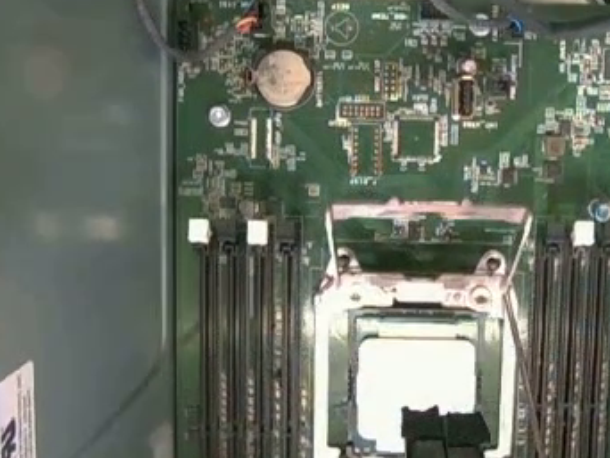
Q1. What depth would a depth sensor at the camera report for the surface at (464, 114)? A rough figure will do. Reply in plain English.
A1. Somewhere near 10 inches.

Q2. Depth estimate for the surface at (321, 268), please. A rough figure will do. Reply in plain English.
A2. Estimated at 11 inches.

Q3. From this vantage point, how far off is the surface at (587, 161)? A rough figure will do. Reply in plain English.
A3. 10 inches from the camera.

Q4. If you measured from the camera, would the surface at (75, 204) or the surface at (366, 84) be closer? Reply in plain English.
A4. Should be the surface at (75, 204).

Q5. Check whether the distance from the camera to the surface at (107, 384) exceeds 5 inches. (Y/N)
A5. Y

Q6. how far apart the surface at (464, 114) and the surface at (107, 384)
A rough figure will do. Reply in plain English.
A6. Just about 6 inches.

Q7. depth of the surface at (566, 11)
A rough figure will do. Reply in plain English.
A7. 10 inches.

